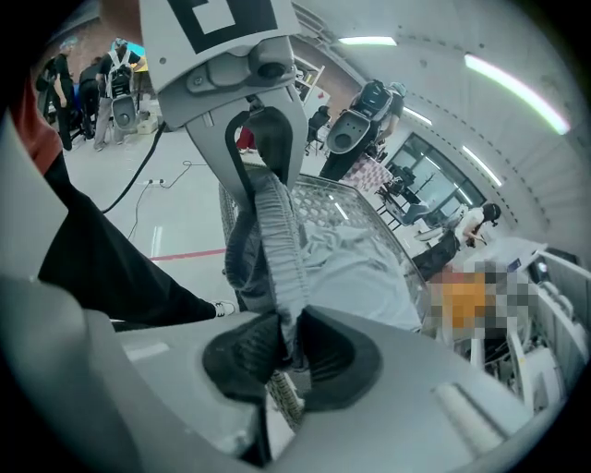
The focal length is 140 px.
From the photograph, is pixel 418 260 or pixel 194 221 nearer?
pixel 194 221

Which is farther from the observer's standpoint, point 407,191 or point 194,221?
point 407,191

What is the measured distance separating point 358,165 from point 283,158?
1.75 m

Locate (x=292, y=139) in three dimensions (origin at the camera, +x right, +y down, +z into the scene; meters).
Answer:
(-0.004, -0.085, 0.107)

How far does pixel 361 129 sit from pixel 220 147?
1.58m

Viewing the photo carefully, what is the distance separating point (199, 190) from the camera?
1.22 m

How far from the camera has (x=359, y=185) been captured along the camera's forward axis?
164.8 centimetres

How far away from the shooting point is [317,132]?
2.60 metres

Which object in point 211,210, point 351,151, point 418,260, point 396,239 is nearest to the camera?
point 396,239

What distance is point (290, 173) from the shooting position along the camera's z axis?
0.418ft

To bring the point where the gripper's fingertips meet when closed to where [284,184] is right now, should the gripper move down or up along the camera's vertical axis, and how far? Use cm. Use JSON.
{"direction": "up", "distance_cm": 10.5}

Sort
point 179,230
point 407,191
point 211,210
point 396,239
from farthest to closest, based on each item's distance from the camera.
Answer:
point 407,191 → point 211,210 → point 179,230 → point 396,239

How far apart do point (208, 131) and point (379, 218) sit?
66.3 centimetres

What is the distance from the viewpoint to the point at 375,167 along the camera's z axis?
4.918ft

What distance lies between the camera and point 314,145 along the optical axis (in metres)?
3.55

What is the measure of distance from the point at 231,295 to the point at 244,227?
0.88 m

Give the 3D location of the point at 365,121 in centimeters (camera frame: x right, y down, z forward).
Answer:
(65.2, -109.2, 101.9)

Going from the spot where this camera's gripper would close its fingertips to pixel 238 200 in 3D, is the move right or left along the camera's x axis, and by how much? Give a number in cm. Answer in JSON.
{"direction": "left", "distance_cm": 4.5}

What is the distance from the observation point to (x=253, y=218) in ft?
0.43

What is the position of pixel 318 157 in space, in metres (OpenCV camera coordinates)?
(0.563, -2.067, 3.343)

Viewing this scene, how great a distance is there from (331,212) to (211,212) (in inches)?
45.37

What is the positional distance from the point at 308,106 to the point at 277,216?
396.1 centimetres

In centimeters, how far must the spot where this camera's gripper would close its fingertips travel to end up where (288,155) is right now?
12.8

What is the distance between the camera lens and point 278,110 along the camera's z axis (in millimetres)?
87

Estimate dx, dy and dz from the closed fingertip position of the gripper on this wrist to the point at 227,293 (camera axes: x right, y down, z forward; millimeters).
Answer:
(-446, 323, 714)

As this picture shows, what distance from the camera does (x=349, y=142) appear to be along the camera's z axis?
1235mm

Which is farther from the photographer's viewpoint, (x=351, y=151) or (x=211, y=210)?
(x=351, y=151)
